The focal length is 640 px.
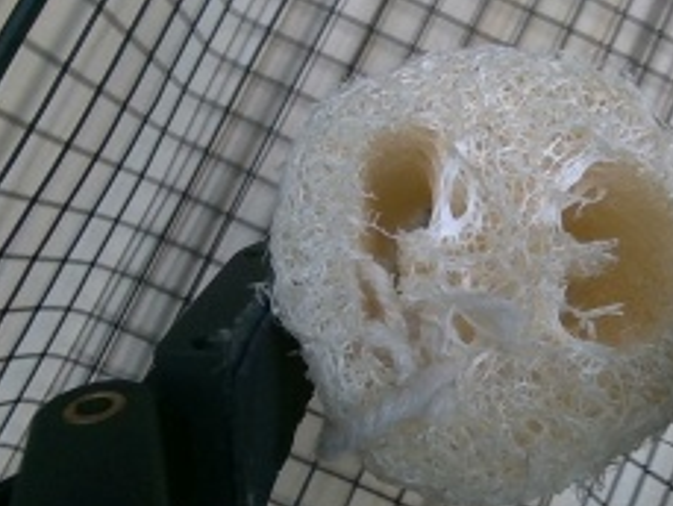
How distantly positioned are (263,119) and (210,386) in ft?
0.415

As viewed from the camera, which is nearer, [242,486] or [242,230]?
[242,486]

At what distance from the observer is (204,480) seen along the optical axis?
7.3 cm

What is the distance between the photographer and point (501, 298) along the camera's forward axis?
75 millimetres

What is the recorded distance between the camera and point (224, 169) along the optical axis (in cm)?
18.6

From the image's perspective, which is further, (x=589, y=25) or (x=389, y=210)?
(x=589, y=25)

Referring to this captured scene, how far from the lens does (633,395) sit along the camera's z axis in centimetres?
7.4

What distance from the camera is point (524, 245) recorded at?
3.01 inches

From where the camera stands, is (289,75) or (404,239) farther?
(289,75)

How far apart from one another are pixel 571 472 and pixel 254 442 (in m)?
0.037

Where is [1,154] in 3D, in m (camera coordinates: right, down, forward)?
(-0.090, -0.027, 0.191)

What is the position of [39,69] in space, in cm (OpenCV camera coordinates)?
(-8.1, -5.1, 19.1)

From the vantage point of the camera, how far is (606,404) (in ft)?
0.240

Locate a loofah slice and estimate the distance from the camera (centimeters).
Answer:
(498,272), 7.6 centimeters

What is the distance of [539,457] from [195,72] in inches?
5.91

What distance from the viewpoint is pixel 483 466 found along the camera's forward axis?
74 mm

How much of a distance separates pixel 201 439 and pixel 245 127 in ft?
0.416

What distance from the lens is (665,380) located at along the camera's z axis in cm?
7.4
